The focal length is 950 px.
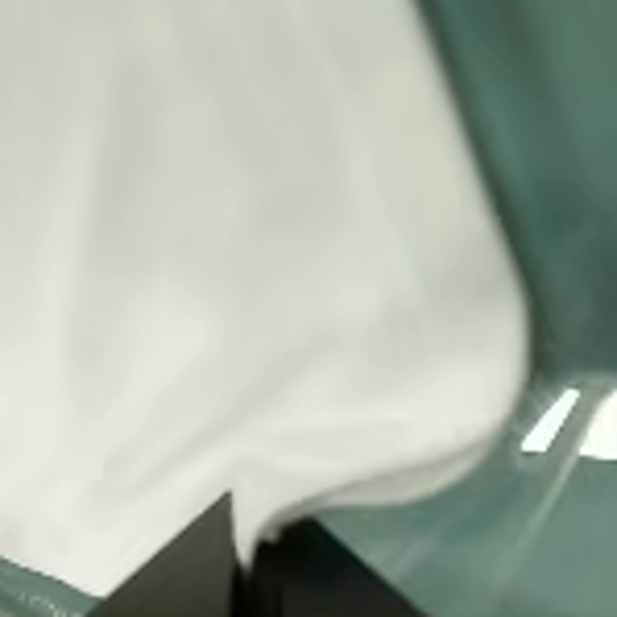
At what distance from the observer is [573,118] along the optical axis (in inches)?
5.46

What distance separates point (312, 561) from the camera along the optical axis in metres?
0.15

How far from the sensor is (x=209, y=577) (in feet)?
0.48

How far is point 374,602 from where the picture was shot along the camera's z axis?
5.46 inches

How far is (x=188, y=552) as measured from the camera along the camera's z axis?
6.14 inches
